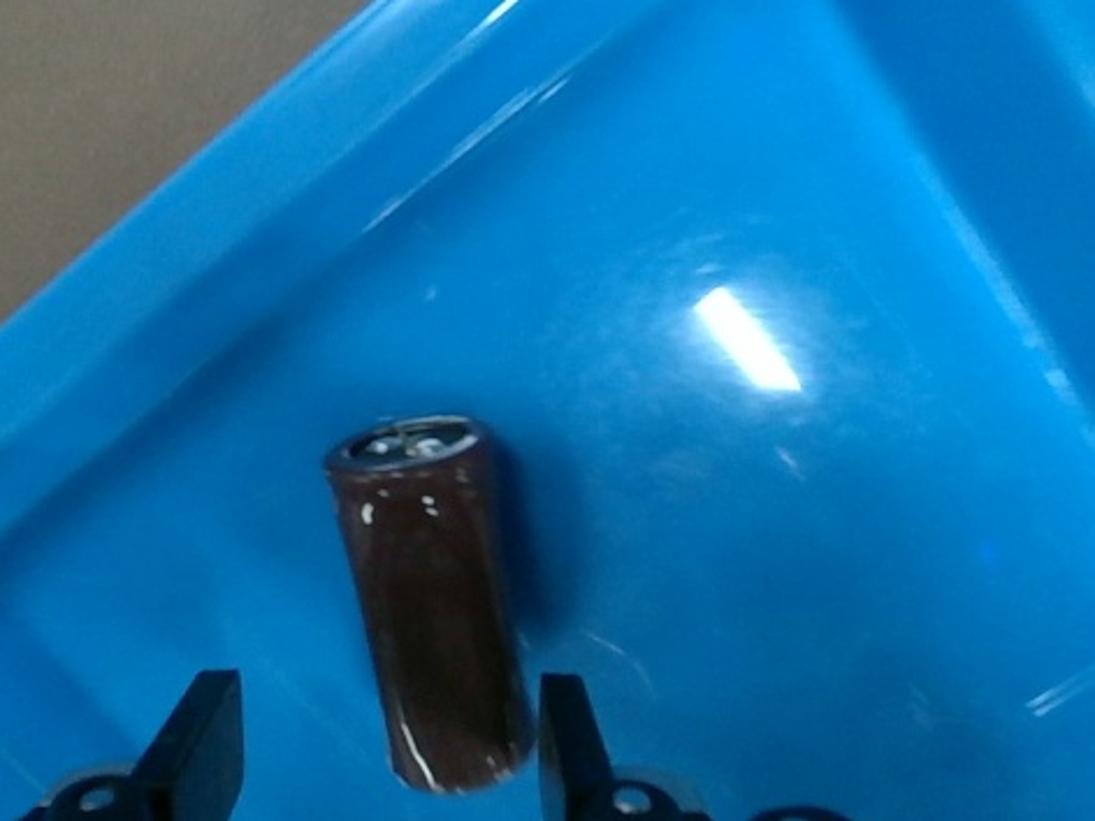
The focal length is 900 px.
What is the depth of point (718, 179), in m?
0.15
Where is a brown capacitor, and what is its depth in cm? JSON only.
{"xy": [432, 601], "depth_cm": 14.5}
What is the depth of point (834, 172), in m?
0.15
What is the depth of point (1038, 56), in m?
0.13
